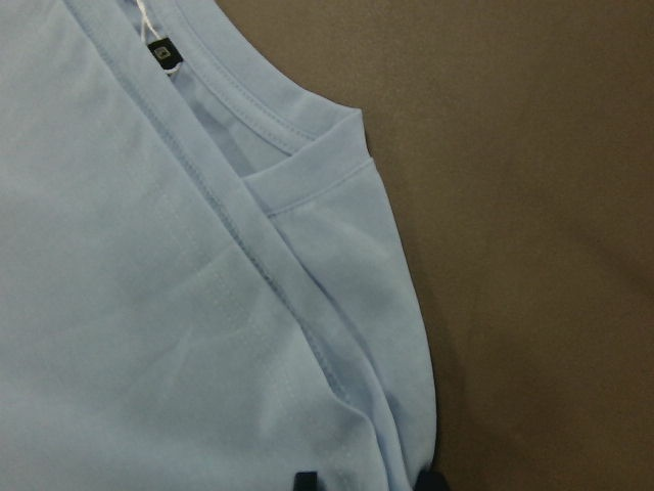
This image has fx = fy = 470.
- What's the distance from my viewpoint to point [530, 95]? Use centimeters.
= 16.3
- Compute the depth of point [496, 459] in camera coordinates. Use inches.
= 5.7
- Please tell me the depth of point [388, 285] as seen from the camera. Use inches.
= 6.4
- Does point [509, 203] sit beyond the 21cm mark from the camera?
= Nope.
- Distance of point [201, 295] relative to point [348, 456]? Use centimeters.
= 7.8
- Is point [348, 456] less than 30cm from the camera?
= Yep.
